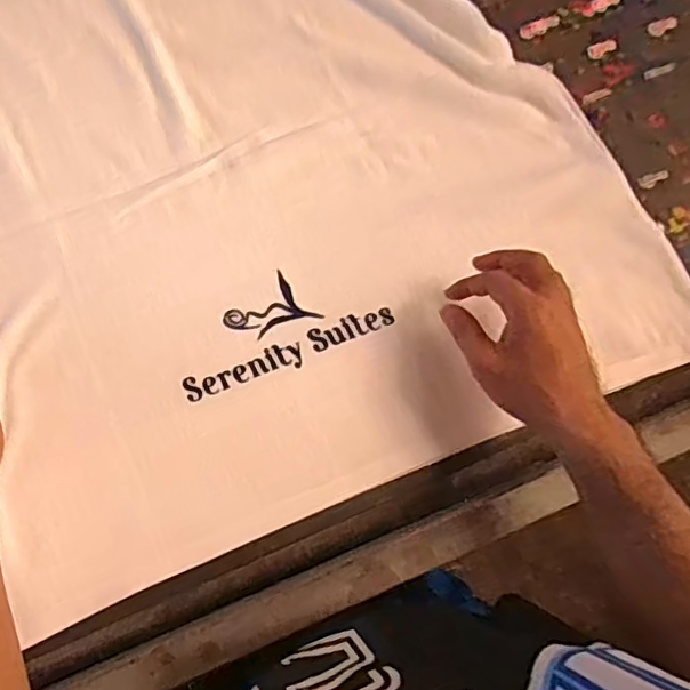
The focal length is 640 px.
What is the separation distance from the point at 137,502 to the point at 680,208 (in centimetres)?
60.3

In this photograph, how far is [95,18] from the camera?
2.174 feet

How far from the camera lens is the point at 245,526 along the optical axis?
534mm

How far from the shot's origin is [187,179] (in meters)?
0.611

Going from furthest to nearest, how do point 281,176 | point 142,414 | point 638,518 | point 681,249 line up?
point 681,249 → point 281,176 → point 142,414 → point 638,518

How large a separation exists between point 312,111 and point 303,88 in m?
0.028

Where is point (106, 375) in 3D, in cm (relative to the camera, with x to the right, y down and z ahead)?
(-21.2, 2.7, 52.9)

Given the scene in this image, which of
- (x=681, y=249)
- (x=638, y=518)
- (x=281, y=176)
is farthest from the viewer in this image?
(x=681, y=249)

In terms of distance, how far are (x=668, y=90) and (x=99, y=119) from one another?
59.4 cm

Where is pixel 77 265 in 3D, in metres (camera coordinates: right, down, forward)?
(-0.251, -0.074, 0.555)

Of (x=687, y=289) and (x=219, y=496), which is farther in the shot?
(x=687, y=289)

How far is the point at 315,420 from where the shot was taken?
56.7cm

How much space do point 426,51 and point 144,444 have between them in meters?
0.507

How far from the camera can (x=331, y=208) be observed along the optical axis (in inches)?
25.00

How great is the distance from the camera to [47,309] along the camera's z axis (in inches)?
21.04

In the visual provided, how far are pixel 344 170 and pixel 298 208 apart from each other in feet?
0.207

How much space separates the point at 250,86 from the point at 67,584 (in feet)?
1.675

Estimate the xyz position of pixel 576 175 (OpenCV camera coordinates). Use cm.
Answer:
(21.0, -16.3, 71.0)

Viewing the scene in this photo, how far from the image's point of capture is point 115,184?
592 millimetres

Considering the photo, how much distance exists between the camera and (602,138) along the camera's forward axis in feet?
2.402

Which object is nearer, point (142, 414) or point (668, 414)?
point (142, 414)

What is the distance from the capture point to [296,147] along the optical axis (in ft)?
2.121

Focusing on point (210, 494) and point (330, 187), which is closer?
point (210, 494)
